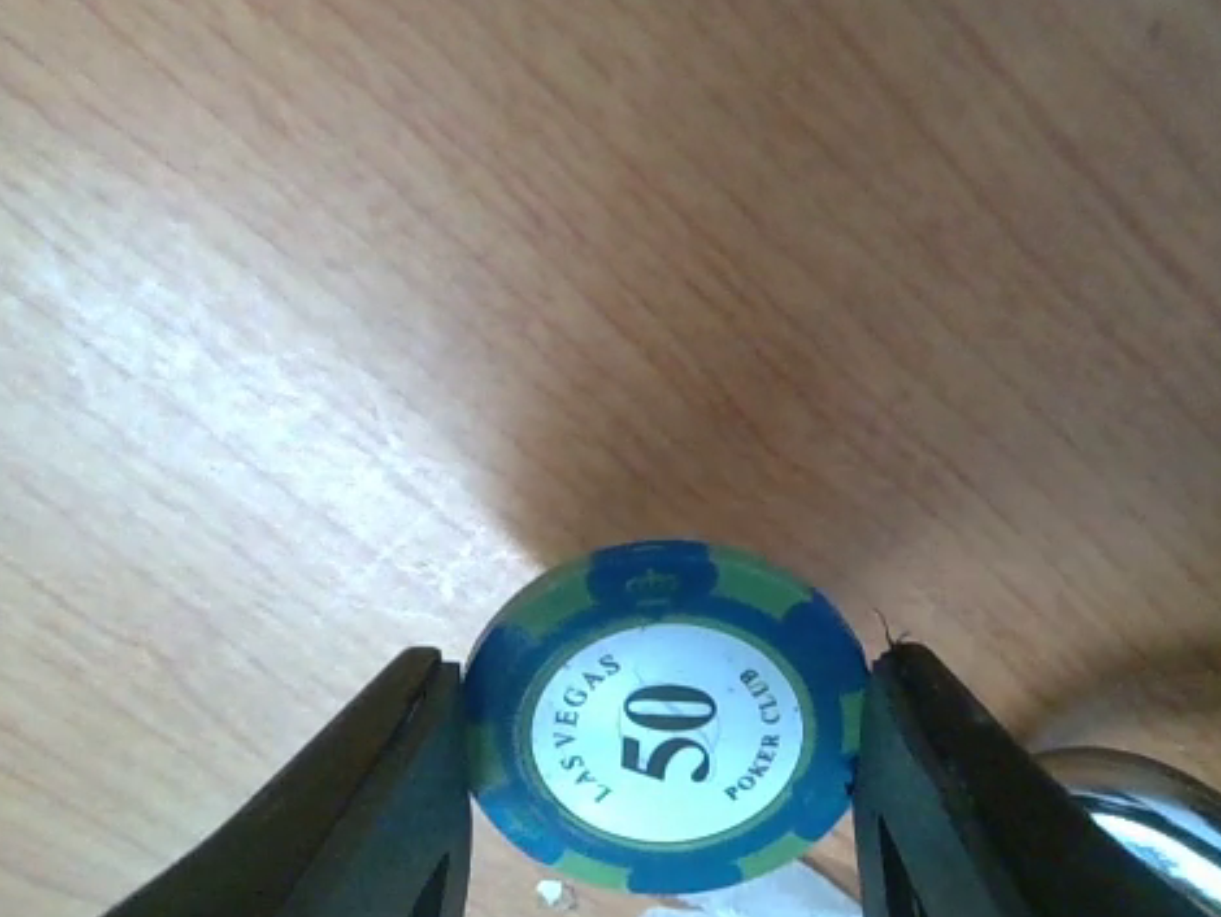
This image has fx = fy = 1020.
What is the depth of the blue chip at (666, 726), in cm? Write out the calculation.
True size ≈ 3.0 cm
Endpoints: (666, 541), (666, 892)
Size in pixels = 892 − 541 = 351 px
Distance = focal length × true size / size in pixels = 1020 × 3.0 / 351 = 8.7 cm
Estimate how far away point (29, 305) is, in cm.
10.5
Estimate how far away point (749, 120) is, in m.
0.098
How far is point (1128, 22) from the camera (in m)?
0.095
